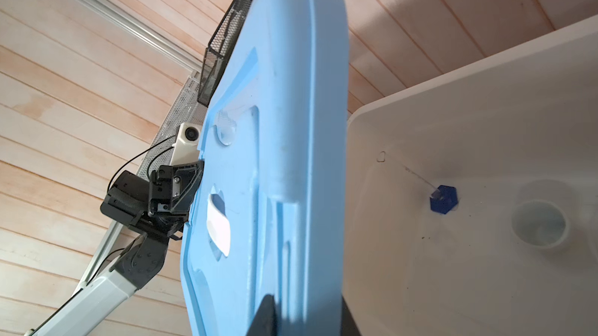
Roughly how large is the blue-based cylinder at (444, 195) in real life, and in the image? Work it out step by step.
True size: about 4.0 cm
Edge pixels: (444, 185), (444, 214)
Size in the image = 214 - 185 = 29 px
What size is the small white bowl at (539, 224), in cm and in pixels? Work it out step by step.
True size: about 4.2 cm
Edge pixels: (528, 243), (550, 203)
Size in the image = sqrt((550 - 528)^2 + (243 - 203)^2) = 46 px
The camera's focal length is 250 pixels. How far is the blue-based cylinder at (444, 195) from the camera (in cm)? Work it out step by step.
Depth = focal length * true size / size in the image = 250 * 4.0 / 29 = 34.5 cm
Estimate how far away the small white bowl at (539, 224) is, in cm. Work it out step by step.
Depth = focal length * true size / size in the image = 250 * 4.2 / 46 = 22.8 cm
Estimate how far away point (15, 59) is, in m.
0.634
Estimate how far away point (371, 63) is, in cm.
49.6
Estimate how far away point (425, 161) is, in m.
0.361
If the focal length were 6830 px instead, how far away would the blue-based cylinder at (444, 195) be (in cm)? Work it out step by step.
Depth = focal length * true size / size in the image = 6830 * 4.0 / 29 = 942.1 cm
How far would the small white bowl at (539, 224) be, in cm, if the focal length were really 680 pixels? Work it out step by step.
Depth = focal length * true size / size in the image = 680 * 4.2 / 46 = 62.1 cm
